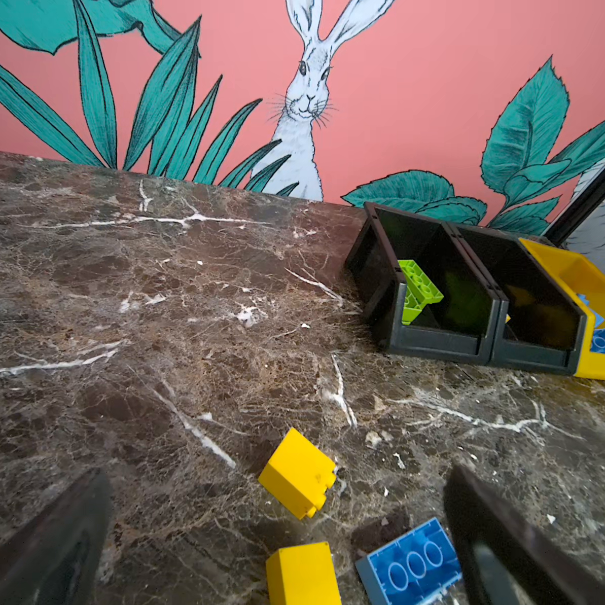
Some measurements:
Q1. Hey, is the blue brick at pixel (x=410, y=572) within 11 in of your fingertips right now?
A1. Yes

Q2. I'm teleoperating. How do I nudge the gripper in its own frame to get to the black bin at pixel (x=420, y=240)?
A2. Right: 8.0 in, then down: 2.5 in, then forward: 14.8 in

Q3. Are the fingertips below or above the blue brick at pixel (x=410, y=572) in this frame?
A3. Above

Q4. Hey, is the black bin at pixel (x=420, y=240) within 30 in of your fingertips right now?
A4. Yes

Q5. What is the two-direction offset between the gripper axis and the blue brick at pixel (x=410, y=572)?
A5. Right: 3.5 in, then down: 6.2 in

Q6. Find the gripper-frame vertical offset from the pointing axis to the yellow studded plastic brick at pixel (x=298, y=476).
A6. Down: 4.7 in

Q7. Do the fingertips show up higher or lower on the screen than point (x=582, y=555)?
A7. Higher

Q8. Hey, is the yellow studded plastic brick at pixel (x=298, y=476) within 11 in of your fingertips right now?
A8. Yes

